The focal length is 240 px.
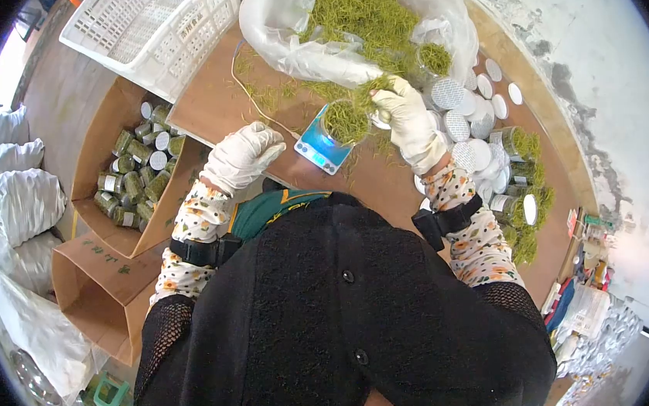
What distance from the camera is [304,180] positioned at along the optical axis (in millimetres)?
518

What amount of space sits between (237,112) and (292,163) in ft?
0.562

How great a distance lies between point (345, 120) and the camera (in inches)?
14.88

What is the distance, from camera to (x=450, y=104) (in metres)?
0.506

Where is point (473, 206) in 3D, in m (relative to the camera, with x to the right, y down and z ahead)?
(0.227, 0.005, 0.312)

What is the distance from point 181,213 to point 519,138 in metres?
0.771

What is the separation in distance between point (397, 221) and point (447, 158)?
0.283 meters

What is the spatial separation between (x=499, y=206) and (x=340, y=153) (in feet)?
1.548

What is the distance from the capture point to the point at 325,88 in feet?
1.615

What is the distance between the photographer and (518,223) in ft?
1.608

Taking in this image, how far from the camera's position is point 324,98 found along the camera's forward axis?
496mm

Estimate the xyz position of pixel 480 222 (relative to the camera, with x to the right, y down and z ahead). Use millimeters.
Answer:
(227, 28, 293)

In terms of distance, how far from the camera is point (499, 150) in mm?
511

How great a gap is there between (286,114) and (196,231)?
0.320 metres

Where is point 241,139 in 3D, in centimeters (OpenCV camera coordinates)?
(-11.7, -9.0, 31.4)

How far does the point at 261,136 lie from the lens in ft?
1.071

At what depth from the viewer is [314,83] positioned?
48.7 centimetres

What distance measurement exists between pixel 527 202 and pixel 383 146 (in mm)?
439
